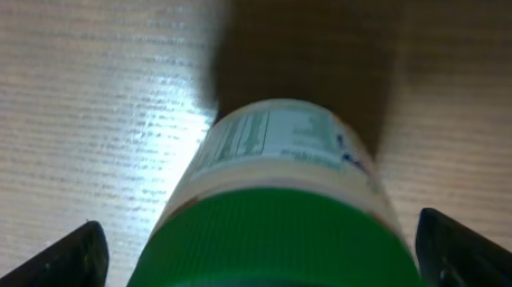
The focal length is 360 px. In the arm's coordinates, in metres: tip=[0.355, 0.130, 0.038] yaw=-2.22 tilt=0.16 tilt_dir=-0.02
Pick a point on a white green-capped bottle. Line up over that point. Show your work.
White green-capped bottle: pixel (278, 240)
Going straight down, the gripper lands at: (265, 167)
Offset right in the image: about 0.007 m
Offset up in the image: about 0.020 m (measured in the arm's xy plane; from this camera angle, the point appears below the landing spot)
Image right, in the arm's axes = (cos(yaw), sin(yaw)) = (cos(-2.22), sin(-2.22)) = (-0.605, -0.797)
Image up, in the arm's axes = (-sin(yaw), cos(yaw)) = (0.797, -0.605)
Move = offset right * image right + offset up * image up = 0.007 * (-0.605, -0.797) + 0.020 * (0.797, -0.605) = (0.012, -0.018) m
Target = tip + move = (0.355, 0.130) + (0.012, -0.018) = (0.367, 0.112) m
Distance to move = sqrt(0.012^2 + (-0.018)^2) = 0.022 m
Lined up before the move (within 0.02 m)? 0.022 >= 0.02, so no
